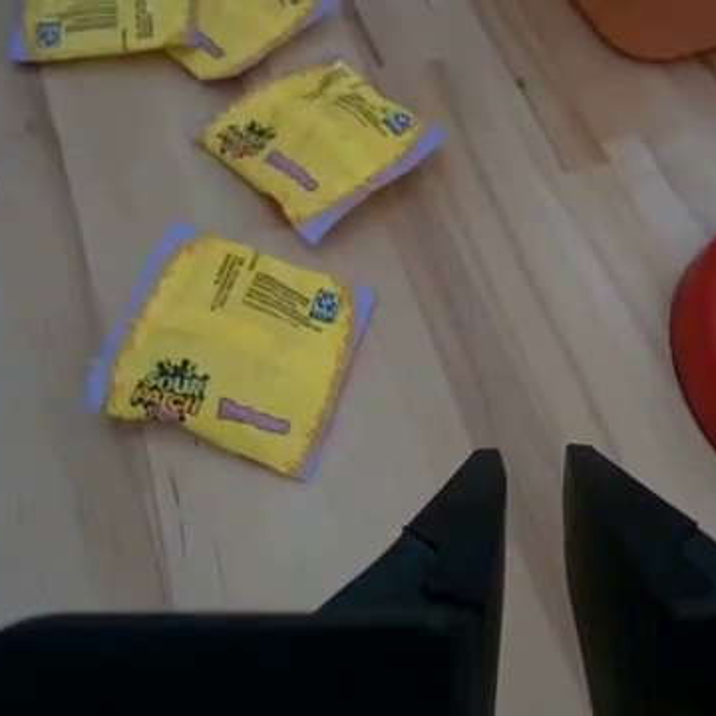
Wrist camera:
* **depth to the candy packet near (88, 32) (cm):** 27.6
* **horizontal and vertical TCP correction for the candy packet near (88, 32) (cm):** left 16.9 and up 9.1
